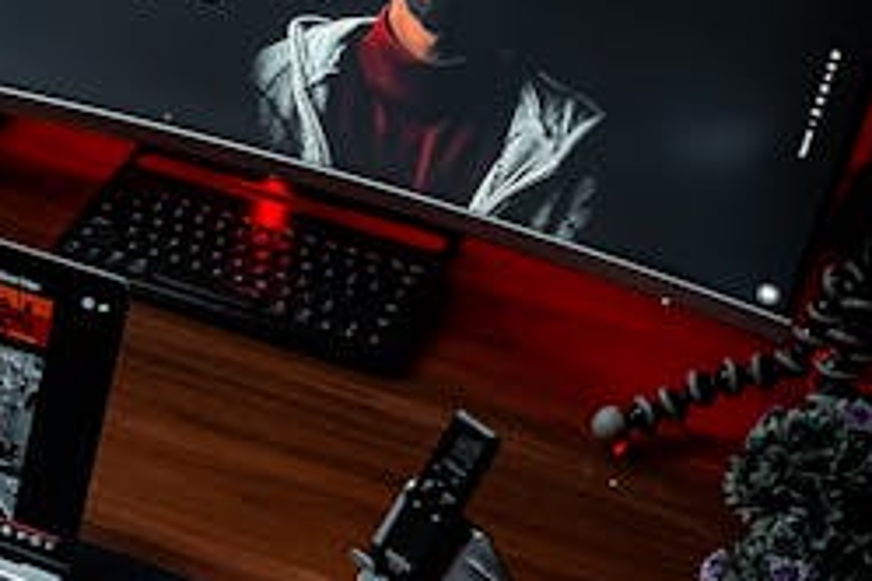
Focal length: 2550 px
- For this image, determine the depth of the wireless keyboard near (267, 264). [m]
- ~1.950 m
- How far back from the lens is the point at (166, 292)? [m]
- ~1.939 m
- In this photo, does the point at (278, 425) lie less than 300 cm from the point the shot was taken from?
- yes
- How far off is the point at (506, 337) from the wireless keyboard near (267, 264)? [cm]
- ~18.9 cm
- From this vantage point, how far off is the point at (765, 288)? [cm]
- ~179.2 cm
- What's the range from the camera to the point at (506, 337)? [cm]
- ~193.0 cm
